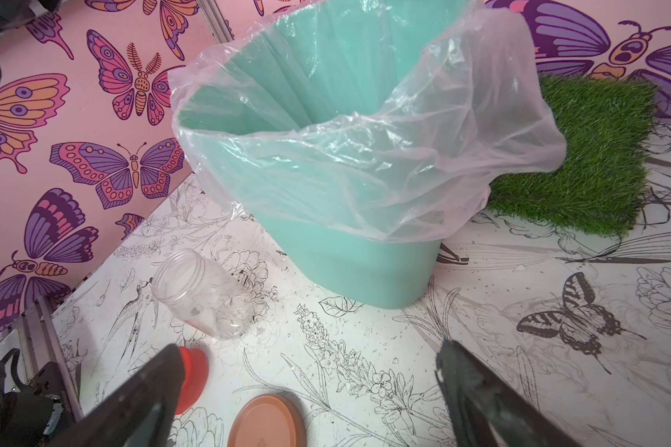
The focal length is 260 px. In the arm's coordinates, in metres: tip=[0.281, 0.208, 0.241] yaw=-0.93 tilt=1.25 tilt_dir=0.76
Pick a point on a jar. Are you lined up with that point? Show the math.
Jar: at (193, 285)
Spot straight below the gripper: (393, 436)
Gap right in the image ≈ -0.178 m
Gap up in the image ≈ 0.116 m
Image right, in the arm's axes = (cos(yaw), sin(yaw)) = (cos(-0.93), sin(-0.93)) = (0.598, -0.802)
Image up, in the arm's axes = (-sin(yaw), cos(yaw)) = (0.802, 0.598)
Move = gap right × image right + gap up × image up = -0.178 × (0.598, -0.802) + 0.116 × (0.802, 0.598) = (-0.013, 0.212) m
New position = tip + move = (0.281, 0.208) + (-0.013, 0.212) = (0.268, 0.420) m
Distance to move = √((-0.013)² + 0.212²) = 0.212 m
Lined up (within 0.02 m)? 0.212 ≥ 0.02, so no
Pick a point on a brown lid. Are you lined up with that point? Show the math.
Brown lid: at (268, 425)
Spot straight below the gripper: (393, 436)
Gap right in the image ≈ -0.127 m
Gap up in the image ≈ 0.011 m
Image right, in the arm's axes = (cos(yaw), sin(yaw)) = (cos(-0.93), sin(-0.93)) = (0.598, -0.802)
Image up, in the arm's axes = (-sin(yaw), cos(yaw)) = (0.802, 0.598)
Move = gap right × image right + gap up × image up = -0.127 × (0.598, -0.802) + 0.011 × (0.802, 0.598) = (-0.067, 0.108) m
New position = tip + move = (0.281, 0.208) + (-0.067, 0.108) = (0.214, 0.316) m
Distance to move = √((-0.067)² + 0.108²) = 0.127 m
Lined up (within 0.02 m)? 0.127 ≥ 0.02, so no
